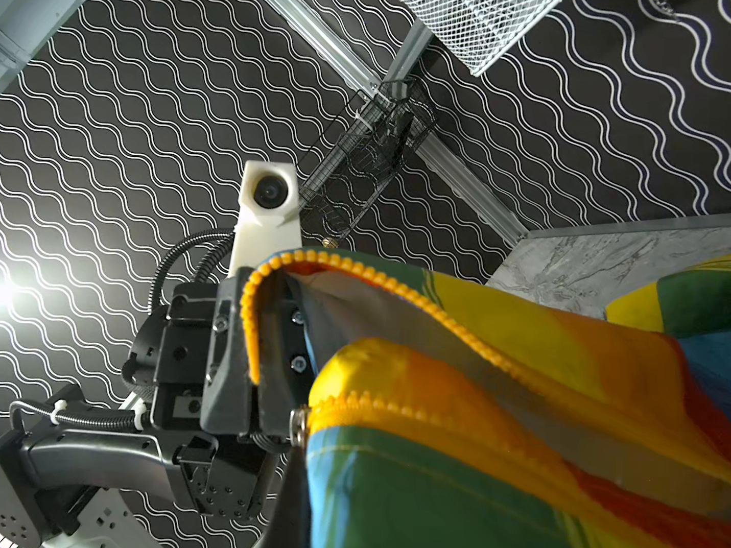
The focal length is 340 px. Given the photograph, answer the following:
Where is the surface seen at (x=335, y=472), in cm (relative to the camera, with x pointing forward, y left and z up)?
(6.7, 0.6, -3.6)

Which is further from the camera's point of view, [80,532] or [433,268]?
[433,268]

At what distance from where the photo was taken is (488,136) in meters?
0.641

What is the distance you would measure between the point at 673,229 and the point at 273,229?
512mm

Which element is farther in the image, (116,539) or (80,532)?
(116,539)

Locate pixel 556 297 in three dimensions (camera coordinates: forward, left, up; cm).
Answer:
(55.0, -27.1, -3.1)

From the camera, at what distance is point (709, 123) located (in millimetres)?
407

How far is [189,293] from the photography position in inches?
6.62

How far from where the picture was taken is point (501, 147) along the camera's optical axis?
641 millimetres

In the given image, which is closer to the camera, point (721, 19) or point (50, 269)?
point (721, 19)

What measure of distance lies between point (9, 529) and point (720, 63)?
78.2cm

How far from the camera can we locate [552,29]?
1.413 feet

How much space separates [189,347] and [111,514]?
14.00 inches

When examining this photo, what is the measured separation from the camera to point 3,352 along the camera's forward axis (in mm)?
569

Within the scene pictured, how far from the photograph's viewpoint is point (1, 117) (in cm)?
54.5

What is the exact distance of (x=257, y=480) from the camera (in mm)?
248

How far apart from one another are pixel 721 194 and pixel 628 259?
0.103 m
